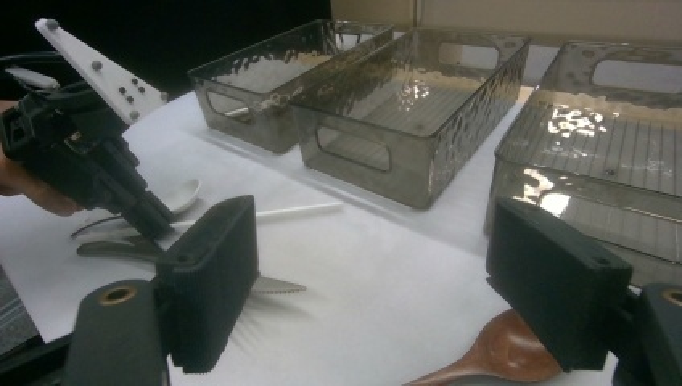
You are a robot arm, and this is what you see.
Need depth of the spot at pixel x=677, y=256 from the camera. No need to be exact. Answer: 25 cm
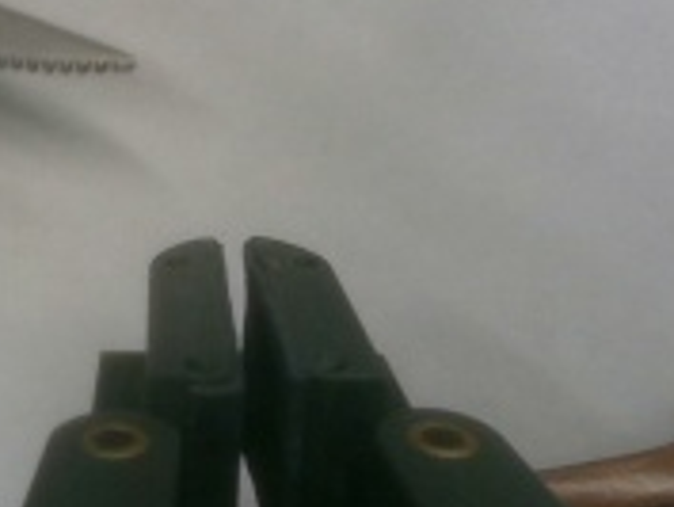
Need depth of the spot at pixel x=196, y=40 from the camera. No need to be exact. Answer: 16 cm
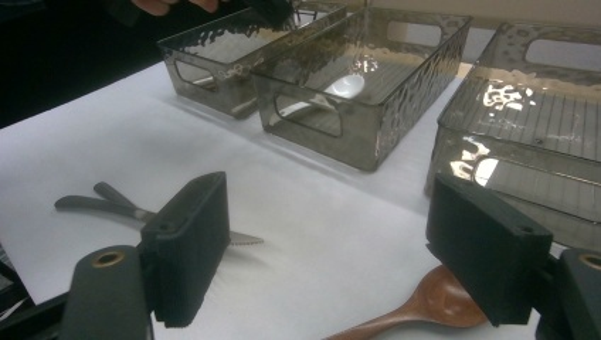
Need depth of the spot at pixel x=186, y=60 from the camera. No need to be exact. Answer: 39 cm
